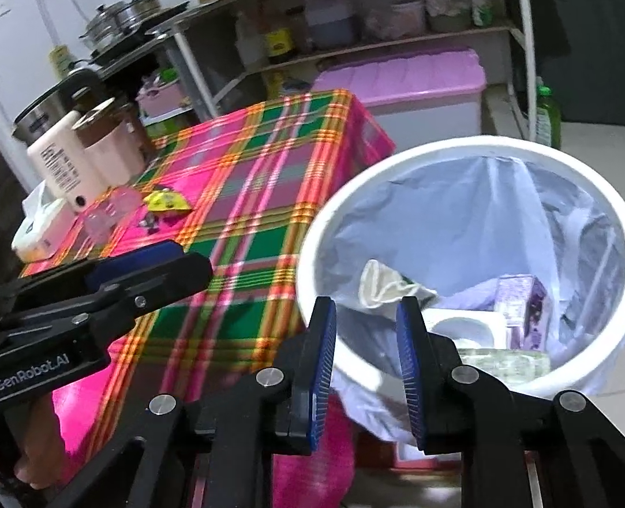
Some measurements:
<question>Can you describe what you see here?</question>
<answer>Your open black gripper is in front of a table with a colourful plaid cloth and assorted items on it, next to a lined white bin holding some rubbish, with metal shelves behind.</answer>
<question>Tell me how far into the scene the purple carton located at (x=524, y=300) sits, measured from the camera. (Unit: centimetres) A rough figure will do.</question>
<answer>25 cm</answer>
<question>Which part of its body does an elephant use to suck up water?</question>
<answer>An elephant sucks up water with its trunk.</answer>
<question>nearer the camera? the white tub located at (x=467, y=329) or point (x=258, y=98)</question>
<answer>The white tub located at (x=467, y=329)</answer>
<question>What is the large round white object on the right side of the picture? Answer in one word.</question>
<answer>Bin</answer>
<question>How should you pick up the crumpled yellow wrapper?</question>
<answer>Pinch it gently from above with your jaws, taking care not to drag the cloth or knock the nearby items.</answer>
